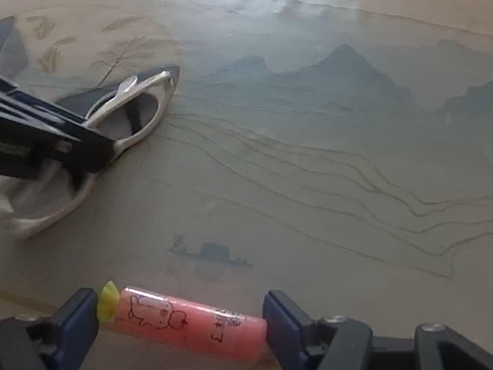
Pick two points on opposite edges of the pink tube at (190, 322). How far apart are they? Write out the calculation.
Physical span ~ 1.5 cm
Edge pixels: (184, 348), (196, 303)
Span in the image = sqrt((196 - 184)**2 + (348 - 303)**2) = 47 px
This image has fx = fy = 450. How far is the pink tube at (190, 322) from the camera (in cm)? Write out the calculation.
Depth = focal length * physical span / span in the image = 450 * 1.5 / 47 = 14.4 cm
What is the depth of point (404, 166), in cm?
21.2
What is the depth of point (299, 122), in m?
0.239
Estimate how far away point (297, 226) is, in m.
0.194
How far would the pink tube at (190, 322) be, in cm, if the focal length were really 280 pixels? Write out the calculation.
Depth = focal length * physical span / span in the image = 280 * 1.5 / 47 = 8.9 cm
